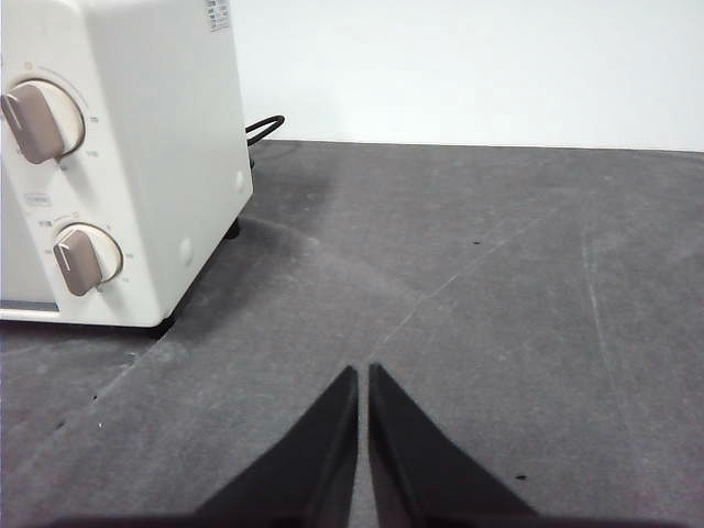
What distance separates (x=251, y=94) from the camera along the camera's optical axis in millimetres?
683

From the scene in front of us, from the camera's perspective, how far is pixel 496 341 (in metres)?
0.33

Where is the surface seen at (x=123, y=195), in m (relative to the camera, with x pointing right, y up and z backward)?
(-0.122, 0.035, -0.257)

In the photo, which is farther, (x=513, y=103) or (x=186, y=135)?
(x=513, y=103)

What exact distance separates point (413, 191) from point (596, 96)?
299 millimetres

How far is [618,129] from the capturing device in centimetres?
66.5

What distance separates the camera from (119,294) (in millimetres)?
290

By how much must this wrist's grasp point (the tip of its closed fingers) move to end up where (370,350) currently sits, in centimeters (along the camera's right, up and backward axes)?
(0.5, -2.8, -19.9)

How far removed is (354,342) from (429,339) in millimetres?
50

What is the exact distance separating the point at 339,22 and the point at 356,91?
0.09 m

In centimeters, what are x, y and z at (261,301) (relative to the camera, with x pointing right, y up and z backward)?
(-7.4, -2.9, -36.8)

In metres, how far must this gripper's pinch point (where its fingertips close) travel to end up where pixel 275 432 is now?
0.16

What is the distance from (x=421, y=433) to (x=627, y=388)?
25.7 cm

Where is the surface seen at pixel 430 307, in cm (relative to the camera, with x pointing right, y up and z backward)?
(5.1, -3.3, -36.2)

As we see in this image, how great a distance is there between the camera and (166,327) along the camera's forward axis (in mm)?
340

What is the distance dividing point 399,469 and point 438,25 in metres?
0.64

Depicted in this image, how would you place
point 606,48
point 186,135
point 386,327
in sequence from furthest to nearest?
point 606,48 → point 386,327 → point 186,135

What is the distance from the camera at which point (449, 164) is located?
62.6 cm

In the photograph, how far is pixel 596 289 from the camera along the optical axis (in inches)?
15.07

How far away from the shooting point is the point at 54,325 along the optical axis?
342mm

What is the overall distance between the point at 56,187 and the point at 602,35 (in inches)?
24.44

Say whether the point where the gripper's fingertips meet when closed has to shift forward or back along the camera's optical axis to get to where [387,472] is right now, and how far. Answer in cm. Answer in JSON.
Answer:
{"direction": "back", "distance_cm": 3.2}

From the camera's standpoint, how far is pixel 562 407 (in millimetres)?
281

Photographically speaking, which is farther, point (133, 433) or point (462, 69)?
point (462, 69)

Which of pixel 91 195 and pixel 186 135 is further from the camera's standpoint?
pixel 186 135

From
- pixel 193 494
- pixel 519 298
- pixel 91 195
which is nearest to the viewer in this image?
pixel 193 494

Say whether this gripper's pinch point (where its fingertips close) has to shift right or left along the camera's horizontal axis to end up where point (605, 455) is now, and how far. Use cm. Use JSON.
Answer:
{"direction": "right", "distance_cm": 12.3}
